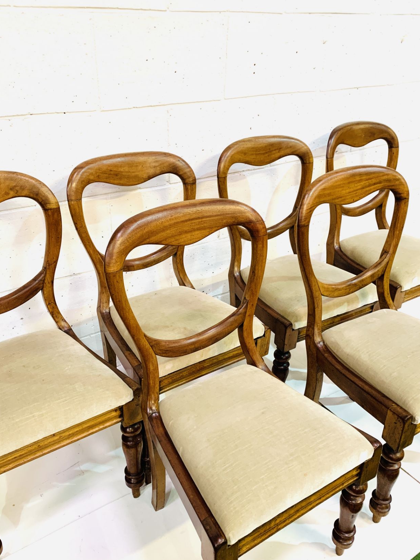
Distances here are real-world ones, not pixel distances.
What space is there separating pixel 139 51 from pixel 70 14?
22cm

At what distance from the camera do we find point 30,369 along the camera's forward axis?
120cm

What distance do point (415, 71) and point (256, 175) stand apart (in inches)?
38.1

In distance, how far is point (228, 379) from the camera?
1.20 m

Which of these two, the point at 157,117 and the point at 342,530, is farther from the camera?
the point at 157,117

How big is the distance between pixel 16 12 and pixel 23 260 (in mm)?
701

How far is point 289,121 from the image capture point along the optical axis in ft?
6.11

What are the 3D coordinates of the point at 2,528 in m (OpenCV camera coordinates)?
(-0.61, 0.73, 1.33)

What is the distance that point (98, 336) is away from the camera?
5.86 feet

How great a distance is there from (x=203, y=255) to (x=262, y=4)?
0.90 meters

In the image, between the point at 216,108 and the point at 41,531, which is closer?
the point at 41,531

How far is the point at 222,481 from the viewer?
938 mm

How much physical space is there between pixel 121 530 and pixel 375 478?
83 cm

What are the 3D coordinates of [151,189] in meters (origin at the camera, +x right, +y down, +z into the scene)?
(-0.21, -0.32, 1.65)

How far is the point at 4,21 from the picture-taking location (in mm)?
1217

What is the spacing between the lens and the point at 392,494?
1.46m

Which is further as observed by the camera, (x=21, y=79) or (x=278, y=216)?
(x=278, y=216)

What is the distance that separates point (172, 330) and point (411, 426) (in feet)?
2.25

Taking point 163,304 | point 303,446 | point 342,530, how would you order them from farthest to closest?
1. point 163,304
2. point 342,530
3. point 303,446

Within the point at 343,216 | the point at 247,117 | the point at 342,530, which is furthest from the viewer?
the point at 343,216

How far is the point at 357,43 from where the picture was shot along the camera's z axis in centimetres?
190

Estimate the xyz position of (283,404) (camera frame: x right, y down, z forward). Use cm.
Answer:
(18, 30, 112)

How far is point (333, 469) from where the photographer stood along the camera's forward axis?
0.99m
